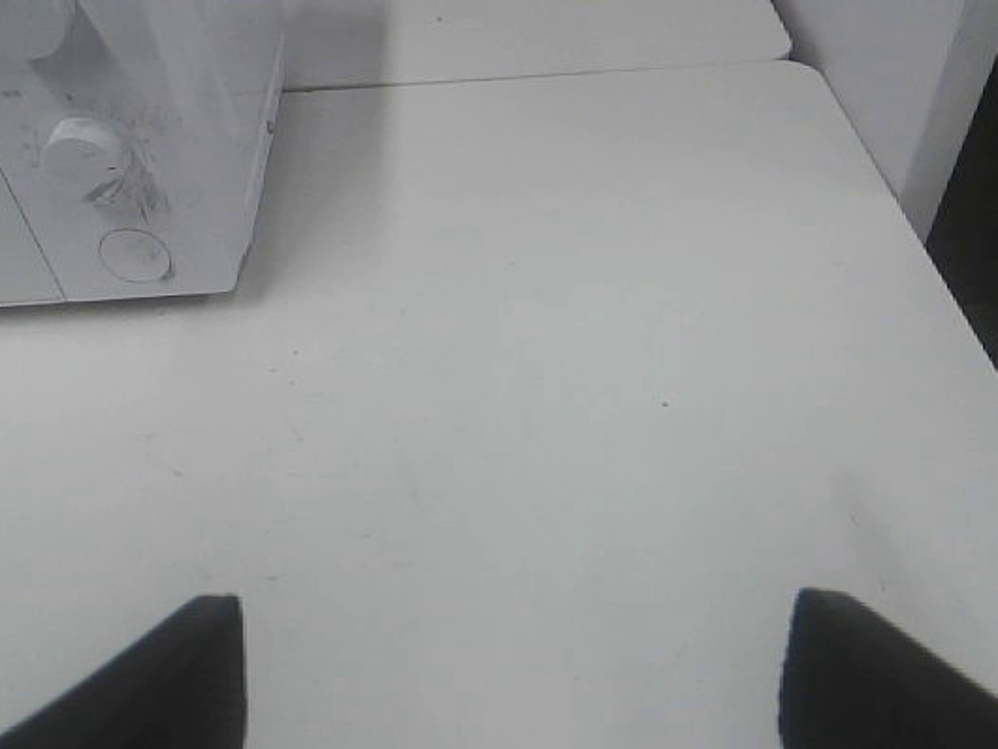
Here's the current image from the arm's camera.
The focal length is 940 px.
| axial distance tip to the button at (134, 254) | 15.7 in |
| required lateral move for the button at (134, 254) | left |
